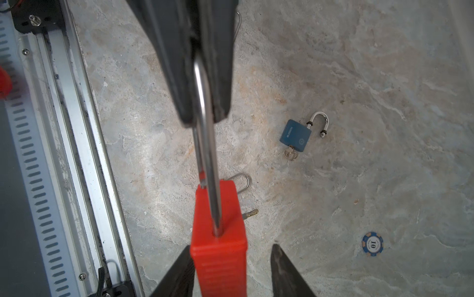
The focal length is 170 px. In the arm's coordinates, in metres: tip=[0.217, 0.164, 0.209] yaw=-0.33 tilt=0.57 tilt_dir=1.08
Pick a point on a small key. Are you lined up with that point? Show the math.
Small key: pixel (252, 212)
Spot straight below the gripper: (226, 256)
Offset right in the image ~ 0.066 m
Offset up in the image ~ -0.019 m (as if seen from straight overhead; perspective puts the point's pixel above the landing spot)
Image right, in the arm's axes = (cos(yaw), sin(yaw)) = (cos(-0.33), sin(-0.33)) = (0.946, -0.324)
Image up, in the arm's axes = (-sin(yaw), cos(yaw)) = (0.324, 0.946)
Move = offset right * image right + offset up * image up = 0.066 * (0.946, -0.324) + (-0.019) * (0.324, 0.946) = (0.056, -0.039) m
Goal = tip + move = (0.217, 0.164) + (0.056, -0.039) = (0.273, 0.125) m
Length of the move = sqrt(0.056**2 + (-0.039)**2) = 0.068 m
Lined up (within 0.02 m)? 0.068 >= 0.02, so no
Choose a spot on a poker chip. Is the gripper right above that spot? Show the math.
Poker chip: pixel (372, 241)
Spot straight below the gripper: (226, 256)
Offset right in the image ~ 0.291 m
Offset up in the image ~ -0.073 m (as if seen from straight overhead; perspective puts the point's pixel above the landing spot)
Image right, in the arm's axes = (cos(yaw), sin(yaw)) = (cos(-0.33), sin(-0.33)) = (0.946, -0.324)
Image up, in the arm's axes = (-sin(yaw), cos(yaw)) = (0.324, 0.946)
Move = offset right * image right + offset up * image up = 0.291 * (0.946, -0.324) + (-0.073) * (0.324, 0.946) = (0.252, -0.163) m
Goal = tip + move = (0.217, 0.164) + (0.252, -0.163) = (0.469, 0.001) m
Length of the move = sqrt(0.252**2 + (-0.163)**2) = 0.300 m
Lined up (within 0.02 m)? 0.300 >= 0.02, so no
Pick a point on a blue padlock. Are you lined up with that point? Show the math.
Blue padlock: pixel (297, 133)
Spot straight below the gripper: (226, 256)
Offset right in the image ~ 0.142 m
Offset up in the image ~ 0.110 m
Image right, in the arm's axes = (cos(yaw), sin(yaw)) = (cos(-0.33), sin(-0.33)) = (0.946, -0.324)
Image up, in the arm's axes = (-sin(yaw), cos(yaw)) = (0.324, 0.946)
Move = offset right * image right + offset up * image up = 0.142 * (0.946, -0.324) + 0.110 * (0.324, 0.946) = (0.170, 0.058) m
Goal = tip + move = (0.217, 0.164) + (0.170, 0.058) = (0.387, 0.222) m
Length of the move = sqrt(0.170**2 + 0.058**2) = 0.180 m
Lined up (within 0.02 m)? 0.180 >= 0.02, so no
